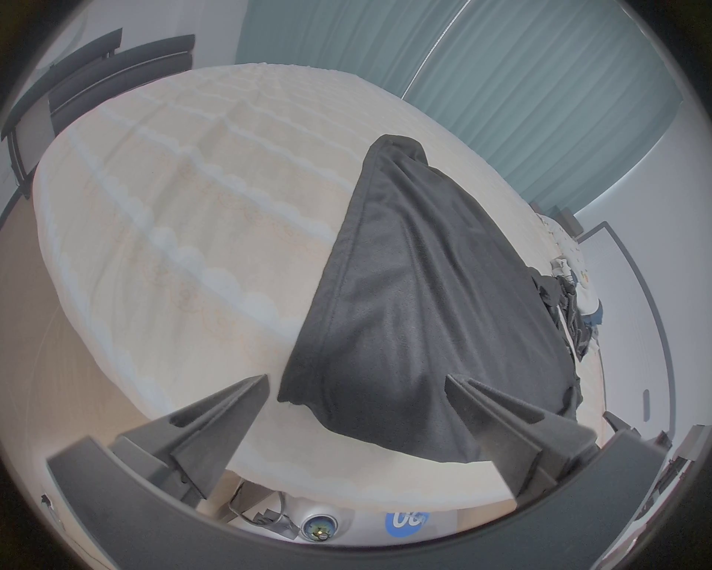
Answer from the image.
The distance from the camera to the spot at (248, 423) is 6.7cm.
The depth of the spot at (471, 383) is 7.5cm.
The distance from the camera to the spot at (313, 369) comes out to 9.9cm.
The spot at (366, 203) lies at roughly 18.1cm from the camera.
